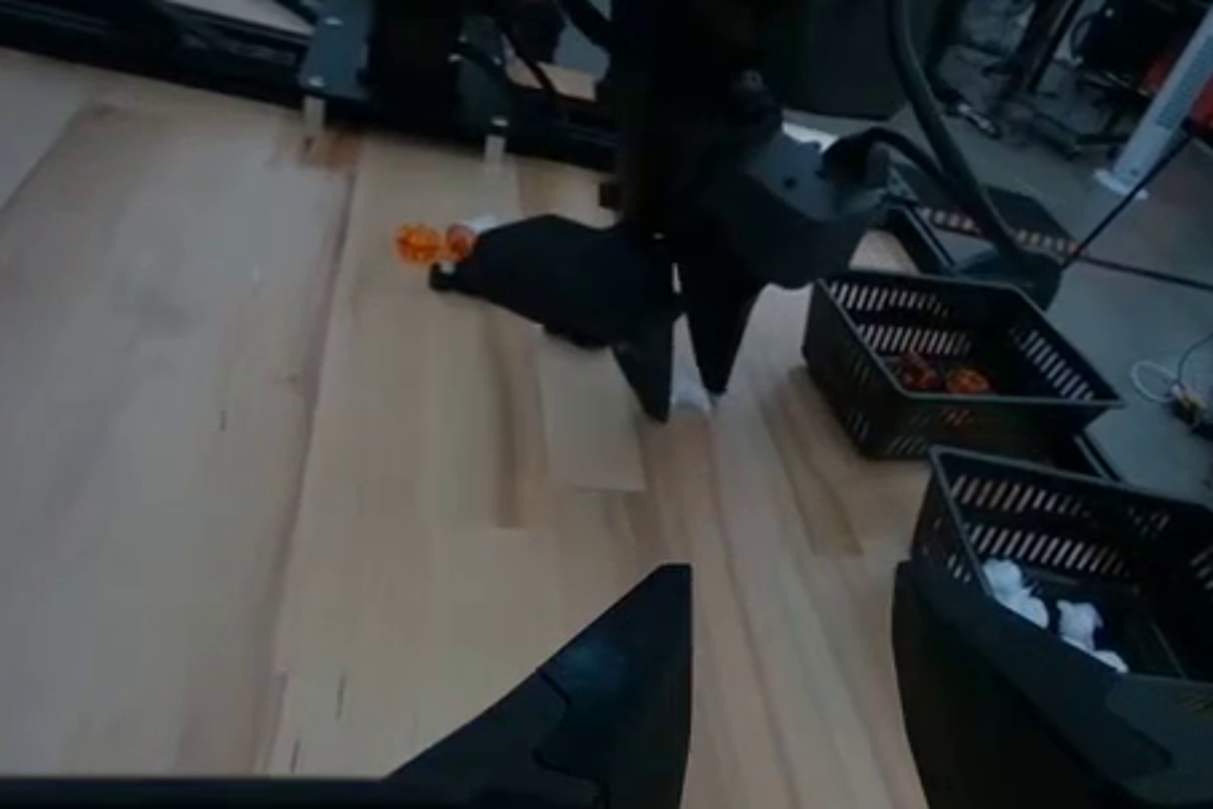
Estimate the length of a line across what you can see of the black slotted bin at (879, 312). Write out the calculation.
Actual size ≈ 16.0 cm
Edges: (807, 364), (1088, 364)
Size in the image = 1088 − 807 = 281 px
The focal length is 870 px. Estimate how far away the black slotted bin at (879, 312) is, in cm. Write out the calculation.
Depth = focal length × actual size ÷ size in the image = 870 × 16.0 ÷ 281 = 49.5 cm
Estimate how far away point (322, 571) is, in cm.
29.2
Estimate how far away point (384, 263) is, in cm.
43.4
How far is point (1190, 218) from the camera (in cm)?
405.1
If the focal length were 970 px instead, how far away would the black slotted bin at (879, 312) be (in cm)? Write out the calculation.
Depth = focal length × actual size ÷ size in the image = 970 × 16.0 ÷ 281 = 55.2 cm
